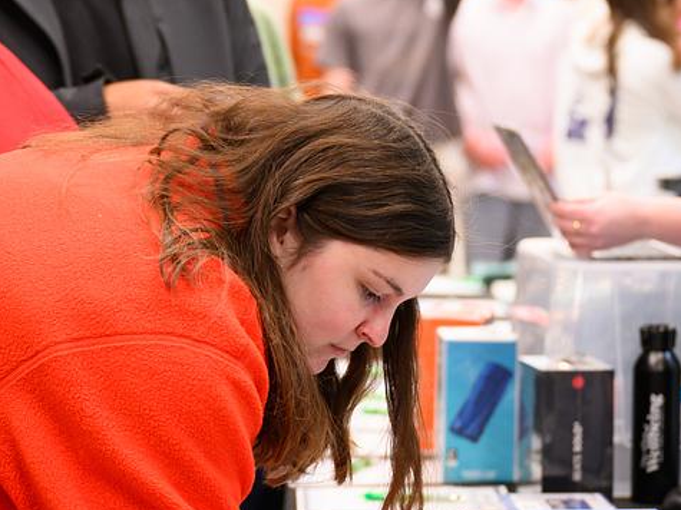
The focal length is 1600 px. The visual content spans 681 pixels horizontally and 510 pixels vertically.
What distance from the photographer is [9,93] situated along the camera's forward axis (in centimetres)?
188

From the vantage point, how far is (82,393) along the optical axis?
128 centimetres

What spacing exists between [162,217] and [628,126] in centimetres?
404

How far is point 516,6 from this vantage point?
5738 mm

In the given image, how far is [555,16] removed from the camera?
228 inches

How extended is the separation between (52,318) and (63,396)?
0.21ft

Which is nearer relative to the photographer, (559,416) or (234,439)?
(234,439)

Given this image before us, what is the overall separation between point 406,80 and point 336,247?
438cm

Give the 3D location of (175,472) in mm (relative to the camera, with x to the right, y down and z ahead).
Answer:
(-134, 177, 1300)

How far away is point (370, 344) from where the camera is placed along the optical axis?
1.60 m

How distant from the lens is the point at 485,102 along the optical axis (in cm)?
571

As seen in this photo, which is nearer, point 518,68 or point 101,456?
point 101,456

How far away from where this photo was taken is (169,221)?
1.37m

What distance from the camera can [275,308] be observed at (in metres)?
1.43

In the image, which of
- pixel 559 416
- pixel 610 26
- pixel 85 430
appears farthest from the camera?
pixel 610 26

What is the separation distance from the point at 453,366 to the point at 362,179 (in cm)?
92

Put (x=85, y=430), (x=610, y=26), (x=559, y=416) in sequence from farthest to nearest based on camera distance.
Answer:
(x=610, y=26) > (x=559, y=416) > (x=85, y=430)

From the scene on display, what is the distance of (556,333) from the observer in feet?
7.89

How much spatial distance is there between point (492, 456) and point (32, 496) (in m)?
1.13

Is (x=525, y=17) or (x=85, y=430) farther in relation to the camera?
(x=525, y=17)

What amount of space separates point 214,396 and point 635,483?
3.54 ft

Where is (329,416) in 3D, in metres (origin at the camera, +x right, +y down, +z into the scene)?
(-0.01, 0.16, 1.55)

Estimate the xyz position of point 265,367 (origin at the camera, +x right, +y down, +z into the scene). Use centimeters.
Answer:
(-7, 10, 140)
